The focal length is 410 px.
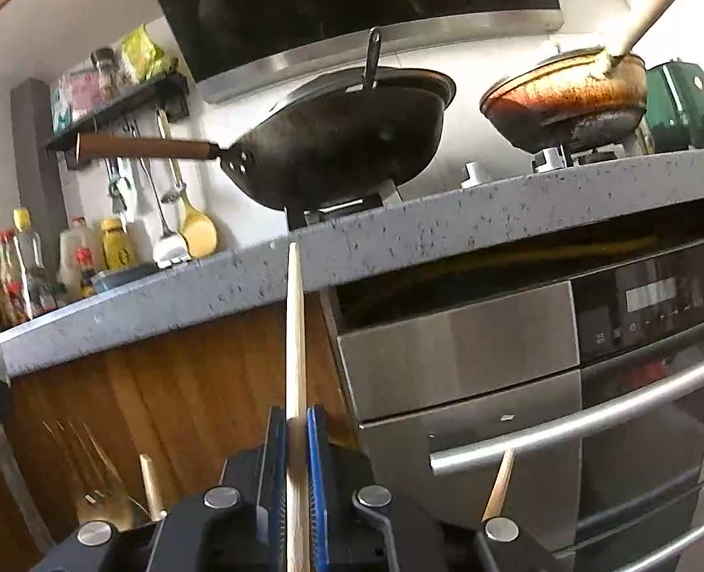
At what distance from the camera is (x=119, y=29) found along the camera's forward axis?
0.78 m

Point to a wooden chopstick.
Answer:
(295,337)

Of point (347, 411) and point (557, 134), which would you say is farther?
point (557, 134)

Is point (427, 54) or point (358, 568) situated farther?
point (427, 54)

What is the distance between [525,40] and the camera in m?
0.81

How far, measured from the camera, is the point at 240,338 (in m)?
0.32

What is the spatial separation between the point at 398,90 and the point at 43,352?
1.632 ft

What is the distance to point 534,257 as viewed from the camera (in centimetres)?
40.2

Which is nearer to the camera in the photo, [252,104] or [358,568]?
[358,568]

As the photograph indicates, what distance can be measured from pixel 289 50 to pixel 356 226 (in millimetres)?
699

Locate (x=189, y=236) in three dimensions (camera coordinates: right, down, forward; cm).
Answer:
(-36.4, -11.7, 86.0)

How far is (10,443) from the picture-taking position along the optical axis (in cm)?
34.9

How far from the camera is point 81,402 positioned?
333mm

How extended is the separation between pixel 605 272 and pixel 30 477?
0.68 m

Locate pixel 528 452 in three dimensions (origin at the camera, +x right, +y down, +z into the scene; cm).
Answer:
(14.1, 12.3, 27.3)

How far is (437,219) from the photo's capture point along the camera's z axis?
0.902 feet

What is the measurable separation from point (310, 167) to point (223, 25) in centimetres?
51.3

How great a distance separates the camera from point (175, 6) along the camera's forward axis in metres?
0.65
